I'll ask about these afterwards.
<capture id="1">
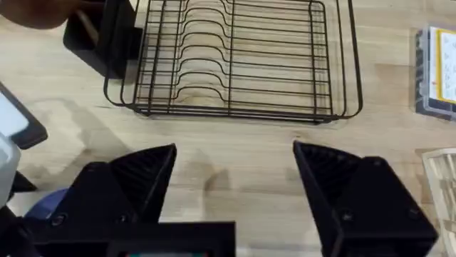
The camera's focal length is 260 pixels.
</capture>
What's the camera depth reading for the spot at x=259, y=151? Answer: That's 47.3 cm.
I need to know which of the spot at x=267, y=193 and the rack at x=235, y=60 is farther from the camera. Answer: Looks like the rack at x=235, y=60.
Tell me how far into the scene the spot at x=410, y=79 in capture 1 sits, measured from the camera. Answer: Around 52.6 cm.
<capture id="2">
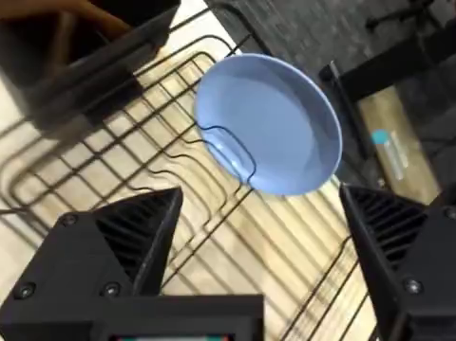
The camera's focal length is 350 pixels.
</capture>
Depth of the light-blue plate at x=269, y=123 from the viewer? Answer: Looks like 40.2 cm.
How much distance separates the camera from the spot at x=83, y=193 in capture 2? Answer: About 37.7 cm from the camera.
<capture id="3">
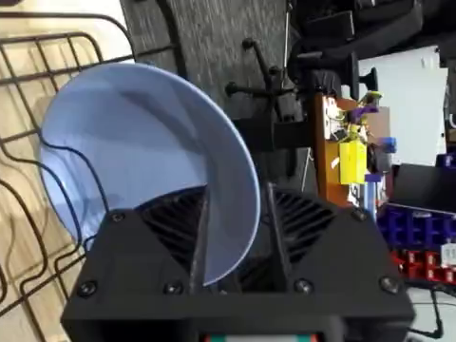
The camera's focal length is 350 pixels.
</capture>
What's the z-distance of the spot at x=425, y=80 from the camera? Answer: The spot at x=425, y=80 sits about 313.5 cm away.
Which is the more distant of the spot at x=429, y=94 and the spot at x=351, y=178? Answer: The spot at x=429, y=94 is farther.
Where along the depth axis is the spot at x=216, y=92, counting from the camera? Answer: Estimated at 210.9 cm.
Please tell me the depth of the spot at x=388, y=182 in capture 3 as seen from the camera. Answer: Roughly 231.6 cm from the viewpoint.
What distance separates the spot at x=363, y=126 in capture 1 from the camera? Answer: Maybe 49.4 cm.
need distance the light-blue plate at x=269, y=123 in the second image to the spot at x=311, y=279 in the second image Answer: They're about 22.8 cm apart.
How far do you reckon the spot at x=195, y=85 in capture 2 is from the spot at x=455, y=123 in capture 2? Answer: Just about 238.2 cm.
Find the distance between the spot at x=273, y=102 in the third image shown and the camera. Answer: The depth is 249.8 cm.
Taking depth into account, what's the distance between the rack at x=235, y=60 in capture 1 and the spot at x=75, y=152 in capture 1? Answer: Around 34.0 cm.
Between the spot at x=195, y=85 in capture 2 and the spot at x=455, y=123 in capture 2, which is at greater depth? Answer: The spot at x=455, y=123 in capture 2 is the farther one.
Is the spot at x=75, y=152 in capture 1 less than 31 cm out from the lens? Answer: no
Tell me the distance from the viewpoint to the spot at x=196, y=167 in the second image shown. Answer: I'd estimate 43.4 cm.
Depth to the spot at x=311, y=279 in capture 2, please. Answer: Estimated at 47.3 cm.
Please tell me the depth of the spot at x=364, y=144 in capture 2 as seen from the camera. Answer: Somewhere near 183.1 cm.
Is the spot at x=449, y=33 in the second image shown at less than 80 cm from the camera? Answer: no
